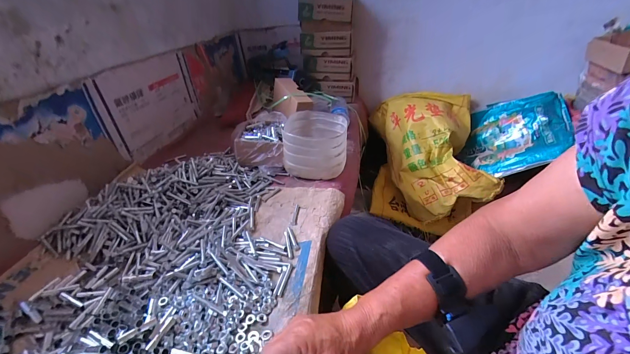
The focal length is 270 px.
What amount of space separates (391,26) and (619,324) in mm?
997

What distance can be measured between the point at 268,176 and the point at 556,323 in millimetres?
555

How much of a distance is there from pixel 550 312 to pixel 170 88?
93.0 centimetres

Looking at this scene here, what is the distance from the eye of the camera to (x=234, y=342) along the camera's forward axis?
36.0 cm

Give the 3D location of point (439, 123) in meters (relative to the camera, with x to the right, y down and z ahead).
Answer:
(0.418, -0.181, 0.913)

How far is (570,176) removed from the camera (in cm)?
25.1

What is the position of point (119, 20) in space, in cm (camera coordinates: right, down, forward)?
(-45.3, -36.4, 63.3)

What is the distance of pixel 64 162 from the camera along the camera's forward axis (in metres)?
0.554

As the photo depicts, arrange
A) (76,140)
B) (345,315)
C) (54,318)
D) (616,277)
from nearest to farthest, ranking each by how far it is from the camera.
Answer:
(616,277) → (345,315) → (54,318) → (76,140)

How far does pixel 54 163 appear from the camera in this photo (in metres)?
0.537

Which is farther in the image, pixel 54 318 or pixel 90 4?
pixel 90 4

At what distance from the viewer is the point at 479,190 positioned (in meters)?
0.834

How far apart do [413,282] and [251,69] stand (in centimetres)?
111.8

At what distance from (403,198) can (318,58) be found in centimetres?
59.6

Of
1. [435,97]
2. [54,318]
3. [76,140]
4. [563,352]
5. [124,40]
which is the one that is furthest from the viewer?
[435,97]

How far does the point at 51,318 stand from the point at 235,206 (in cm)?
32.0

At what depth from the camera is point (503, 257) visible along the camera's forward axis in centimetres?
31.9

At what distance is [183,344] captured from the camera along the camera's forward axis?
35.2cm

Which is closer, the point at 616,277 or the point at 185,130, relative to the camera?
the point at 616,277

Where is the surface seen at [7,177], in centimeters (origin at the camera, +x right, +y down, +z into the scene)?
(-52.7, 0.1, 46.9)

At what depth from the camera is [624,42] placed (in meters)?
0.823

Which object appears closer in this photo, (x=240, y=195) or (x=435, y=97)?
(x=240, y=195)

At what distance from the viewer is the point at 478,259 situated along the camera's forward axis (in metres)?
0.319
